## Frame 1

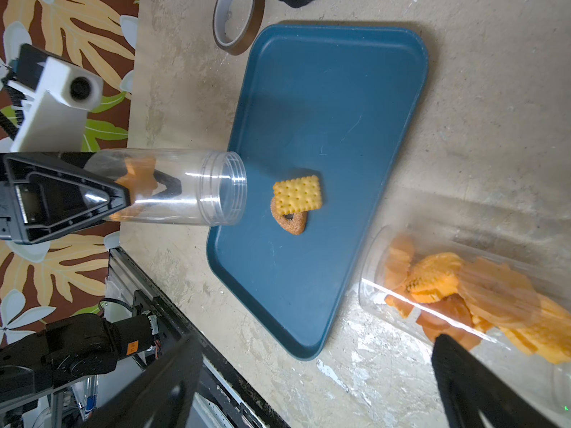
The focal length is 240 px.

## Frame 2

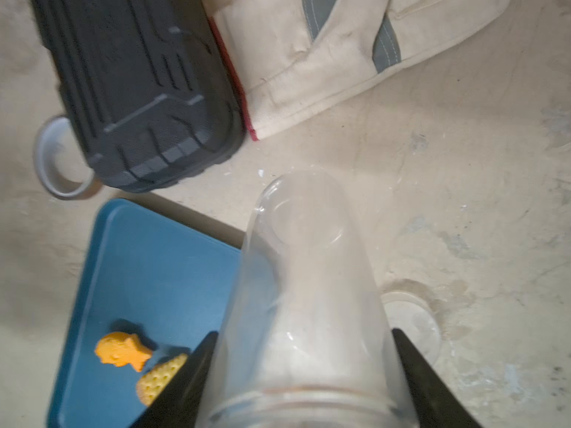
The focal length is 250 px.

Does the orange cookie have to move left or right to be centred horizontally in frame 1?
left
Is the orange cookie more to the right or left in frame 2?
left
